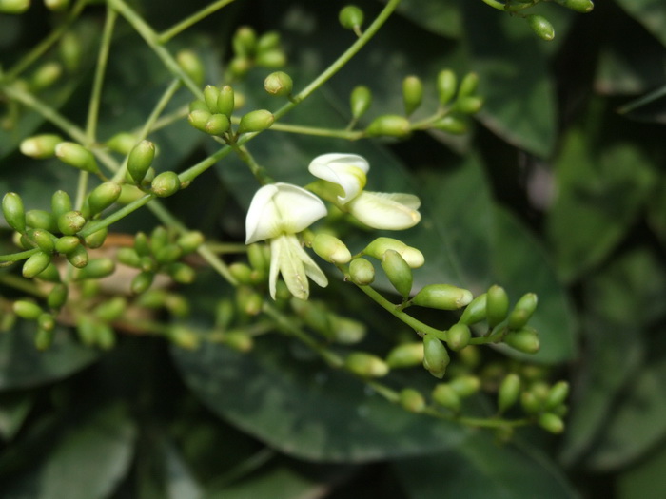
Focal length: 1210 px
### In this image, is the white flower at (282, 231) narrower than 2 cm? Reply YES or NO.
YES

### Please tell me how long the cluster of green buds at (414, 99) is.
1.8 cm

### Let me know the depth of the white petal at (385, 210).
14.6 cm

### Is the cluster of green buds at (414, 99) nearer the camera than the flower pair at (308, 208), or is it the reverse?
the flower pair

